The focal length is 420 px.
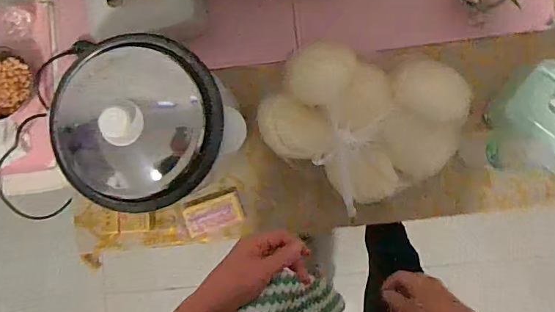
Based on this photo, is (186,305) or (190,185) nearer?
(186,305)

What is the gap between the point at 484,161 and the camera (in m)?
0.691

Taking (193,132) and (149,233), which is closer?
(193,132)

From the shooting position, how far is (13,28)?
793 mm

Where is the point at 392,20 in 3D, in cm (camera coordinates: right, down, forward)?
(19.6, -23.0, 69.3)

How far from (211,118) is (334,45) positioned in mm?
264

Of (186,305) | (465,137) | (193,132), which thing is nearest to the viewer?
(186,305)

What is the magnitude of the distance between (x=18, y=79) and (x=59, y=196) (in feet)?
0.789

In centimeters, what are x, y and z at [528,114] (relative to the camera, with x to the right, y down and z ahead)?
(39.5, -6.5, 63.7)

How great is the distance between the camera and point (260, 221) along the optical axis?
0.736 meters

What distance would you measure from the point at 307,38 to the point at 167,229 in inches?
16.50

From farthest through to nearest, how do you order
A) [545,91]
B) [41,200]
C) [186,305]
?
[41,200], [545,91], [186,305]

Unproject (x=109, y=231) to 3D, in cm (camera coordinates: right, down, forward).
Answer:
(-28.7, 12.8, 75.1)

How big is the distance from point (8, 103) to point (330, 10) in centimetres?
62.0

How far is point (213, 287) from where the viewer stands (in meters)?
0.440

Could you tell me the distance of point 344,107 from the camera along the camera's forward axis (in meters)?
0.643

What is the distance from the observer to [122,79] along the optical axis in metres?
0.611

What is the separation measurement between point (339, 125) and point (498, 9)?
320 mm

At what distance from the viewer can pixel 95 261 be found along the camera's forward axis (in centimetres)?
82.4

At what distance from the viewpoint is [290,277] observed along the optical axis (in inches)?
17.79

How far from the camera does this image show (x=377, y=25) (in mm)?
699

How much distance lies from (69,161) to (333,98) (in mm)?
383

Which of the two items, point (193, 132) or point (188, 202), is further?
point (188, 202)
